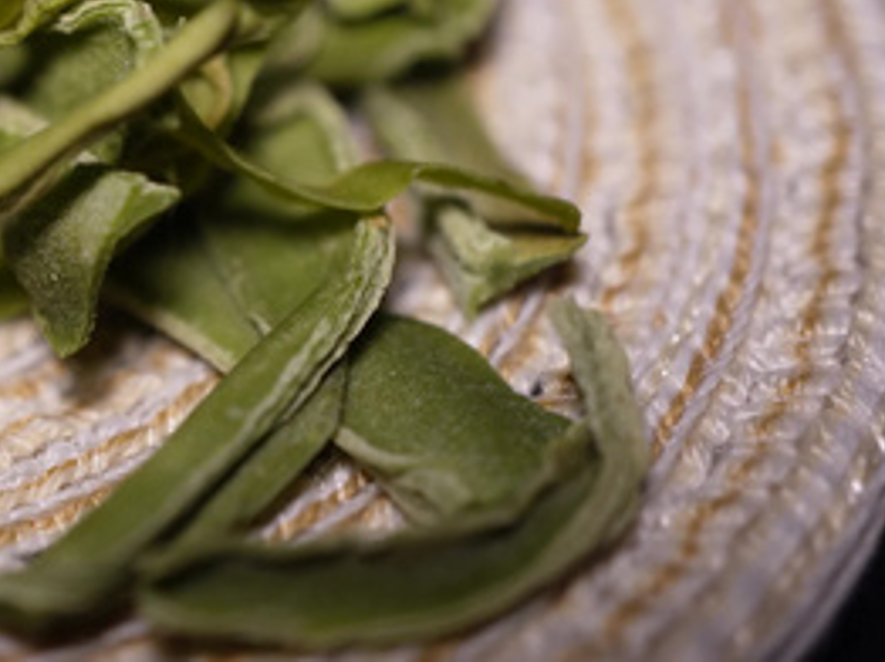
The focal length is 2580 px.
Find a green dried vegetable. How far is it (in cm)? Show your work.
Location: (427, 558)
Opposite edges: (157, 626), (643, 450)
Span in the image = √((643 - 157)² + (626 - 450)²) = 517 px
True span ≈ 2.8 cm
Distance = focal length · true span / span in the image = 2580 · 2.8 / 517 = 14.0 cm
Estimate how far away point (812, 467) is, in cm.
14.6
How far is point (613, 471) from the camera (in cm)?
14.3
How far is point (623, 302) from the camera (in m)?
0.163
